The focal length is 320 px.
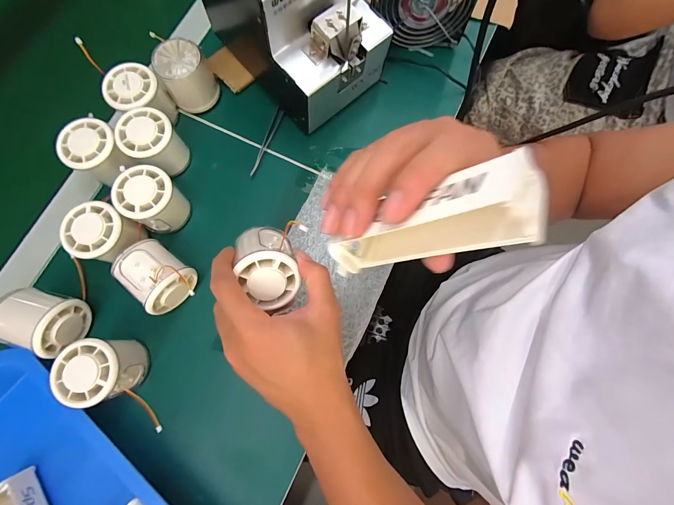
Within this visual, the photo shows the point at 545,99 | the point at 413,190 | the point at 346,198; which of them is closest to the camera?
the point at 413,190

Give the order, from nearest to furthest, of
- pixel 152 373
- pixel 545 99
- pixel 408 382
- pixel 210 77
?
1. pixel 152 373
2. pixel 210 77
3. pixel 408 382
4. pixel 545 99

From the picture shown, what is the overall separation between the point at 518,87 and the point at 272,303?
2.345 ft

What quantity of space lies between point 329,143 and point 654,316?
0.333m

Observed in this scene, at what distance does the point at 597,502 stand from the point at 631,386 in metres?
0.068

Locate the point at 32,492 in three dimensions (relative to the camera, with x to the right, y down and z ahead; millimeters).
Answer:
(-282, 222, 295)

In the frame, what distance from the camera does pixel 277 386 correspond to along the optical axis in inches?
9.35

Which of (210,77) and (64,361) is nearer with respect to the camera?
(64,361)

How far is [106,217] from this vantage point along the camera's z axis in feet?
1.037

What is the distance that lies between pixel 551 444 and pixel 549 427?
0.039 feet

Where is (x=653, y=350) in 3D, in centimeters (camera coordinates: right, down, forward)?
(18.7, 5.8, 18.8)

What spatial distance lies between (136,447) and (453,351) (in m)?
0.320

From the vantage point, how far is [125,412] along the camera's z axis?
305mm

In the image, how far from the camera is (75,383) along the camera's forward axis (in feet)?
0.915

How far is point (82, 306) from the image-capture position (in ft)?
1.074

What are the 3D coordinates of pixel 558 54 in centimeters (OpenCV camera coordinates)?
(45.3, -40.5, 65.2)

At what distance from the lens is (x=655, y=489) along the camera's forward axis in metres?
0.155

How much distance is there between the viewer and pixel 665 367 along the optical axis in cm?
17.9

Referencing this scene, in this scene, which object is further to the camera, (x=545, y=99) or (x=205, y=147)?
(x=545, y=99)

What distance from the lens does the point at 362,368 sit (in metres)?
0.509

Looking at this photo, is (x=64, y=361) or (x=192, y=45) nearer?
(x=64, y=361)

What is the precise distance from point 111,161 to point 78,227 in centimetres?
7.6

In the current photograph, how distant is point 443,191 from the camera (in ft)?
0.456
